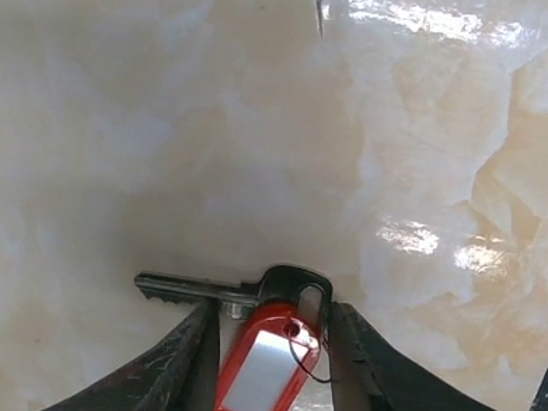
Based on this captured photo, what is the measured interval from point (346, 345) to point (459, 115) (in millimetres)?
64

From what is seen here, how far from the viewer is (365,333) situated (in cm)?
11.4

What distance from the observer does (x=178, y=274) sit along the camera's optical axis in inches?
5.76

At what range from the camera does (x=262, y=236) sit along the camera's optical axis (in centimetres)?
14.3

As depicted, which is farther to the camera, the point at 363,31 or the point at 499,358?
the point at 499,358

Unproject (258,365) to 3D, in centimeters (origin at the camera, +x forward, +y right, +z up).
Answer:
(14.9, -0.4, -4.4)

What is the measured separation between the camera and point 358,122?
5.30 inches

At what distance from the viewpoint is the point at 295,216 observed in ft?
0.464

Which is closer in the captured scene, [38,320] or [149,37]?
[149,37]

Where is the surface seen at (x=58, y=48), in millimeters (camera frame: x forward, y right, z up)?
(132, -50, 37)

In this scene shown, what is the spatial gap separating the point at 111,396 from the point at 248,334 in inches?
2.60

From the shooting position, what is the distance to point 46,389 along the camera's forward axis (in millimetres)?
157

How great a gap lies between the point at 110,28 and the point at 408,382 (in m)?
0.101

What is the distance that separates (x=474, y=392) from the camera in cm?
15.5

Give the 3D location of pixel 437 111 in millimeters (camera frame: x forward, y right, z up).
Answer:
(133, 40, 23)

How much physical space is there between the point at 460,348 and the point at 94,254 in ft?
0.340

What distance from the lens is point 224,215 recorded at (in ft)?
0.465

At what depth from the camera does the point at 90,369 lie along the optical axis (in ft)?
0.508

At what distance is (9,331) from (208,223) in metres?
0.065

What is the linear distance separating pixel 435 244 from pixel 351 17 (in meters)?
0.061
